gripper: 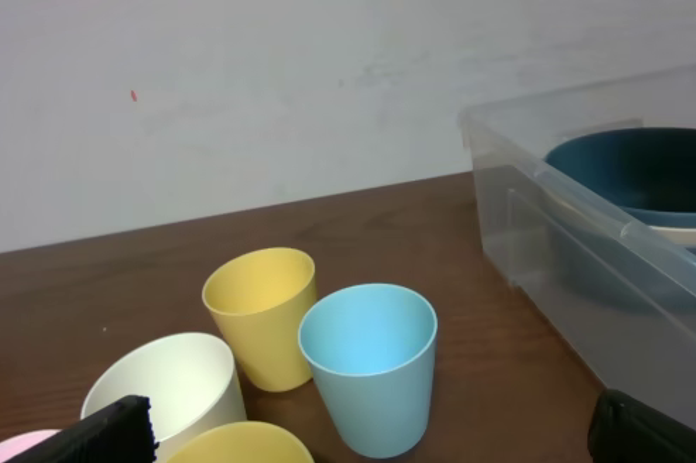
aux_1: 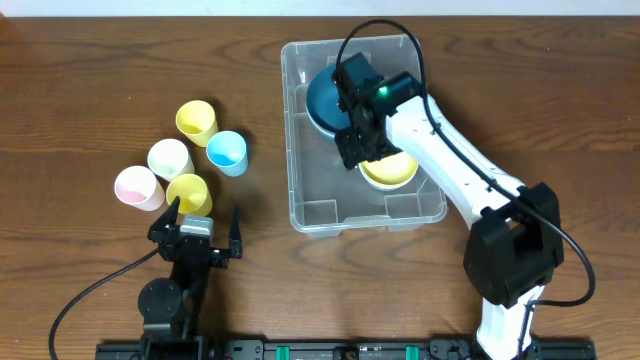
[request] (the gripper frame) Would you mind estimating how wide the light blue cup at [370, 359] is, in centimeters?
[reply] Roughly 6.6 cm.
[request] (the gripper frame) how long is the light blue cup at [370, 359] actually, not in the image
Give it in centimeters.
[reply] Roughly 10.1 cm.
